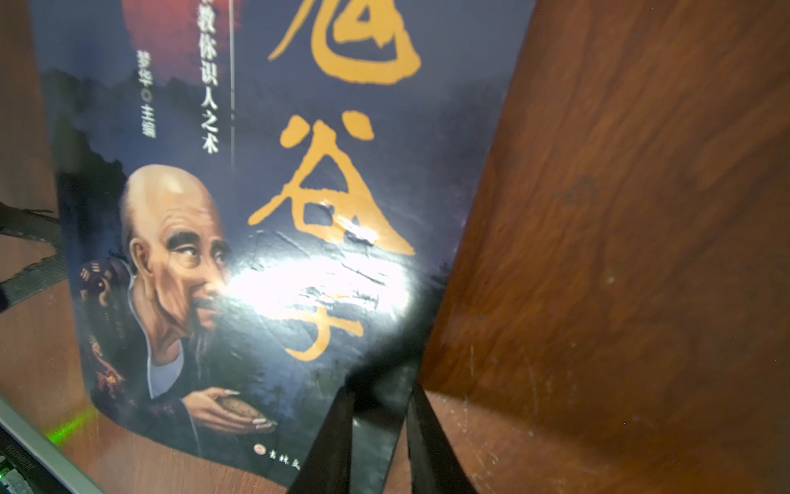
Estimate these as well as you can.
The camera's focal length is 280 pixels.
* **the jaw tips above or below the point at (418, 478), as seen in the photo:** above
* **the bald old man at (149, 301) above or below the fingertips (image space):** above
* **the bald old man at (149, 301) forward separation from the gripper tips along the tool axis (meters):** 0.027
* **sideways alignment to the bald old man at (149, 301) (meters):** left by 0.096
